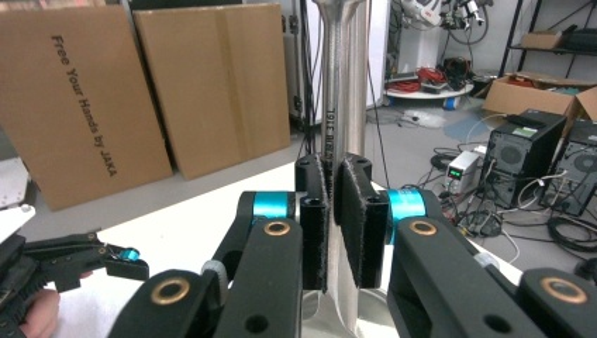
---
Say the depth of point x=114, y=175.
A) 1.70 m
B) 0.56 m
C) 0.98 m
A
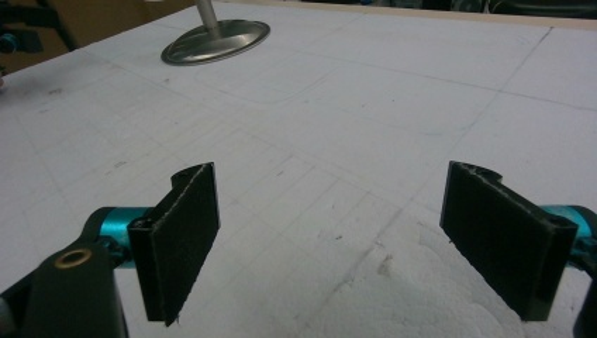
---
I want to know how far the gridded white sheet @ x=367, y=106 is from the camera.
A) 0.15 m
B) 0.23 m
B
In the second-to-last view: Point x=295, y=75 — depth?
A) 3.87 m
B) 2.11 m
B
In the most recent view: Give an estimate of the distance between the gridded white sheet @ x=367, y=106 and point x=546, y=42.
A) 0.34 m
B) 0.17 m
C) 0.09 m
B
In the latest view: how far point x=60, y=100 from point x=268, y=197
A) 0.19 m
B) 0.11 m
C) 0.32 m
C
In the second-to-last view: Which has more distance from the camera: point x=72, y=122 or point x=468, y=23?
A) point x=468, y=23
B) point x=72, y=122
A
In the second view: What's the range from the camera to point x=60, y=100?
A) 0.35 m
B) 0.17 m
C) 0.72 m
A
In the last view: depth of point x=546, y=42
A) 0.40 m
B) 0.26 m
B
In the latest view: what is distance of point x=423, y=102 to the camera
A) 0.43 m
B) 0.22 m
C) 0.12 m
B
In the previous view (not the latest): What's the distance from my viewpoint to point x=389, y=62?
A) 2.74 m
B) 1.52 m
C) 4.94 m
A
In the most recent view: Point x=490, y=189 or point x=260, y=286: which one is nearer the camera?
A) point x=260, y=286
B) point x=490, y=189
B
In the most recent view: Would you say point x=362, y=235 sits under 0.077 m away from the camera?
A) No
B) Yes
A
